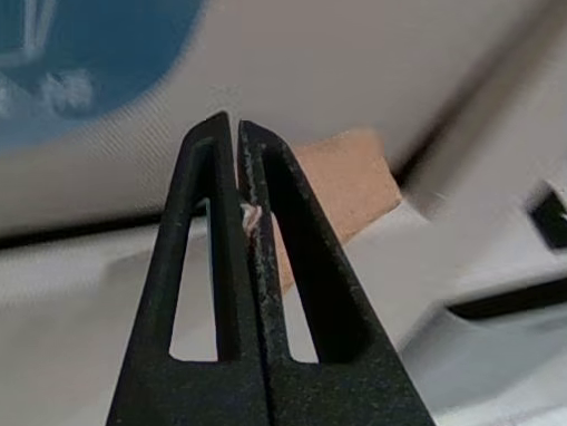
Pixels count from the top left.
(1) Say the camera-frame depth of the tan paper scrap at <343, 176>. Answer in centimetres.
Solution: About 17.6 centimetres.
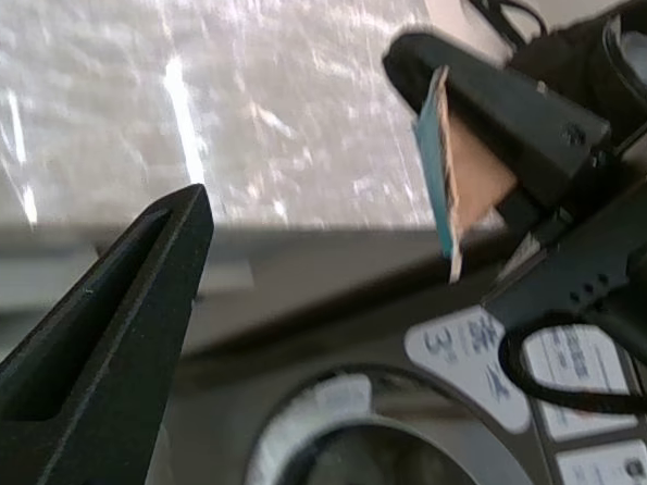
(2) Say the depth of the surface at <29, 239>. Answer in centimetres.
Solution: About 47.0 centimetres.
